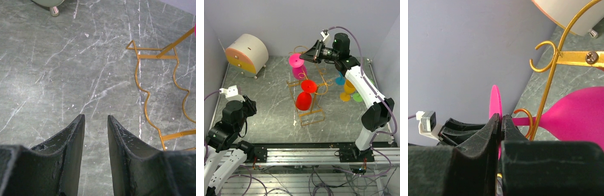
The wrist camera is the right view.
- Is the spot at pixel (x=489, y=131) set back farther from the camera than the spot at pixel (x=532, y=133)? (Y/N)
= N
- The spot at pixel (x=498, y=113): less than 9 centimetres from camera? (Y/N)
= N
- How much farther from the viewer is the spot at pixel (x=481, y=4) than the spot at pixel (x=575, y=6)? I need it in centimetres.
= 20.9
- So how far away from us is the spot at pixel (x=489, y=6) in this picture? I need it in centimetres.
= 61.2
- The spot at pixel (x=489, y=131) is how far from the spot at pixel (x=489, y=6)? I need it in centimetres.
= 62.4
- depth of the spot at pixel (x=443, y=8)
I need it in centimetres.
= 57.2
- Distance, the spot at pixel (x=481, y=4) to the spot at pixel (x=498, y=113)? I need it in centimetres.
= 58.0
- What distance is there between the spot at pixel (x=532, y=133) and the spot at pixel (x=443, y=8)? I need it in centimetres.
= 58.0
